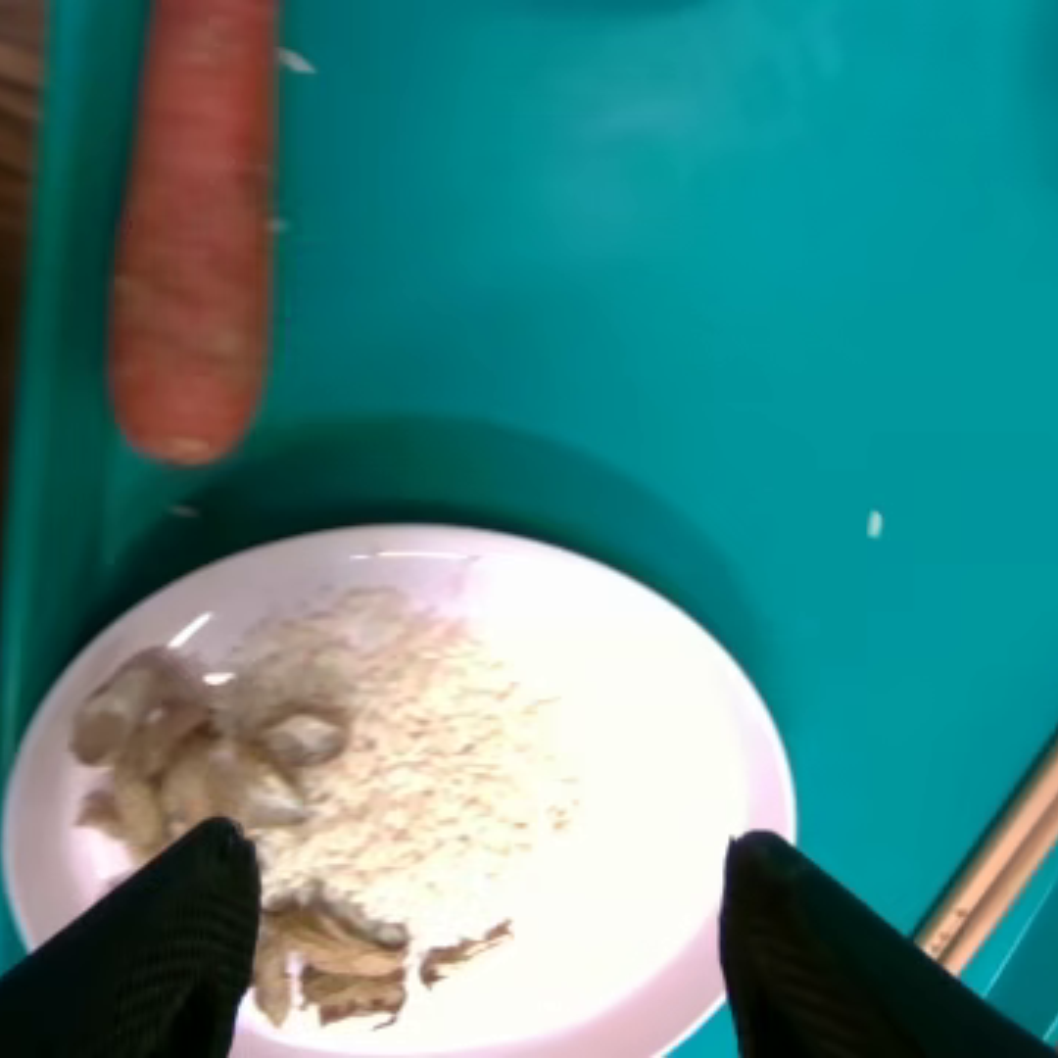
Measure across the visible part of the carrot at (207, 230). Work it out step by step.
True size ≈ 2.5 cm
Opposite edges: (121, 227), (268, 233)
Apparent size = √((268 − 121)² + (233 − 227)²) = 147 px
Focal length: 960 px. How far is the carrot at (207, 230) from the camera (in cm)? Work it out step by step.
Distance from the camera = focal length × true size / apparent size = 960 × 2.5 / 147 = 16.3 cm
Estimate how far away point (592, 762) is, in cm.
23.6
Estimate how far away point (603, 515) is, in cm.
21.7
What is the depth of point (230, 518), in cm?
21.0
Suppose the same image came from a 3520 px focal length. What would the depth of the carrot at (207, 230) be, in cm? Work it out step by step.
Distance from the camera = focal length × true size / apparent size = 3520 × 2.5 / 147 = 59.9 cm
